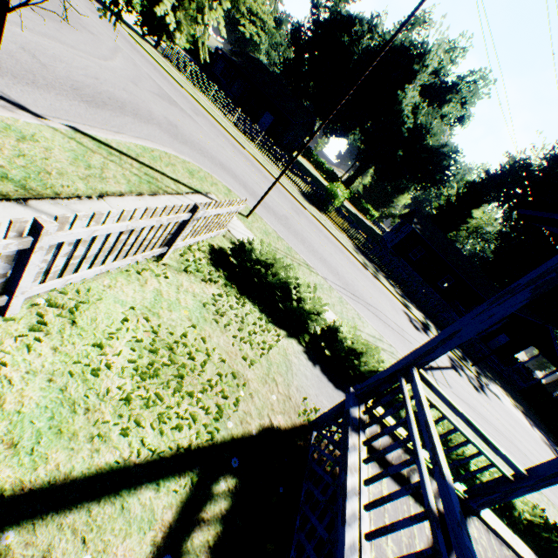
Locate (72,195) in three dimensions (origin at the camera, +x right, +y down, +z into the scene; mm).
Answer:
(-3375, -1363, 4566)

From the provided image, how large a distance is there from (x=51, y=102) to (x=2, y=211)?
4469 millimetres

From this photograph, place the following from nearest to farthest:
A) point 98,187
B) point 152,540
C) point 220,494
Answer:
point 152,540
point 220,494
point 98,187

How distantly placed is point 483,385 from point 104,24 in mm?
31927

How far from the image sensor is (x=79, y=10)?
13.9 meters

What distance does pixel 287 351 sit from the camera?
231 inches

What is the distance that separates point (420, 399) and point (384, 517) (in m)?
1.35

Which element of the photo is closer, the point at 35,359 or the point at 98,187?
the point at 35,359

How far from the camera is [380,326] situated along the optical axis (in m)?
11.9

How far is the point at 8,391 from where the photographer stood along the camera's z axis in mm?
2488

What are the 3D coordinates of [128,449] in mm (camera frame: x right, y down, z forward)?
(-1512, 1713, 2805)

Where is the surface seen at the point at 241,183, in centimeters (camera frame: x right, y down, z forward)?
(-167, -419, 1225)

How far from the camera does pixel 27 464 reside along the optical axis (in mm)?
2270

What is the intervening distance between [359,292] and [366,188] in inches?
2440

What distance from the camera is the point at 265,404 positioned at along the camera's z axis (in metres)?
4.45

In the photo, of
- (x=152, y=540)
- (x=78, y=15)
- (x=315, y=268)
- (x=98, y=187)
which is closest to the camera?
(x=152, y=540)

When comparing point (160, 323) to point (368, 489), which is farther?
point (160, 323)

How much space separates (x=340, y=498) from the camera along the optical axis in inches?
114

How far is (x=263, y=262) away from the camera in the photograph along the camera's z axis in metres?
6.51

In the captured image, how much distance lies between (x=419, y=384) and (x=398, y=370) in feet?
1.51

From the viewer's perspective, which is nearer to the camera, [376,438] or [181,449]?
[181,449]

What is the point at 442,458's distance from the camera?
262 centimetres

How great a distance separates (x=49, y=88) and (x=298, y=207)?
12996 mm
